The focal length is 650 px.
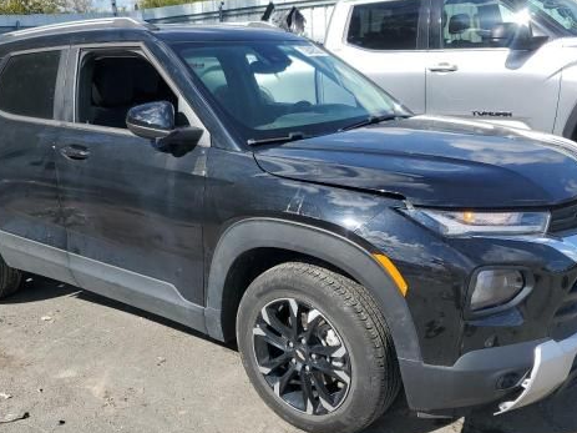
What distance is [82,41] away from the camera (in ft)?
12.5

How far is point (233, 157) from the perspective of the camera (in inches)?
120

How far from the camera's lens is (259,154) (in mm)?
3031

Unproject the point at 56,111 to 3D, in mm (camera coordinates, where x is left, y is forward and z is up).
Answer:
(1392, 3906, 628)

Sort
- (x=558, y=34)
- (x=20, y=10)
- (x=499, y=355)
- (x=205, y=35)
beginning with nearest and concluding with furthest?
(x=499, y=355) → (x=205, y=35) → (x=558, y=34) → (x=20, y=10)

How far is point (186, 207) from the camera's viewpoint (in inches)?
126

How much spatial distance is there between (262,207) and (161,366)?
1404 mm

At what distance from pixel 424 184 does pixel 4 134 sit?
2.89 meters

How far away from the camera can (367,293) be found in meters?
2.69

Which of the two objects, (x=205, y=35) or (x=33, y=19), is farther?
(x=33, y=19)

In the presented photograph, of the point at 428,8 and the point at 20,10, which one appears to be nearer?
the point at 428,8

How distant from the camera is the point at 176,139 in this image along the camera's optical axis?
10.3 ft

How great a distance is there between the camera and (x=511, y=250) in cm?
245

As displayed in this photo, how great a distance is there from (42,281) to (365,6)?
15.0 feet

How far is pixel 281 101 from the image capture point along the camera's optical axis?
11.8 feet

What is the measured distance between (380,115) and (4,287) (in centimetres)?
299

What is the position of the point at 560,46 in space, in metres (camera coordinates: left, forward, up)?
(-2.52, 6.25, 1.57)

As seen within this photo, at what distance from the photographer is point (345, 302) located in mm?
2671

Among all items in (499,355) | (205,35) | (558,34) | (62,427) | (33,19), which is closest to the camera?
(499,355)

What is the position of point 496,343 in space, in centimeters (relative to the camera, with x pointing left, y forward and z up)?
(-78, 248, -48)

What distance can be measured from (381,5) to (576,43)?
2079mm

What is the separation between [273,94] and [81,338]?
2.00 meters
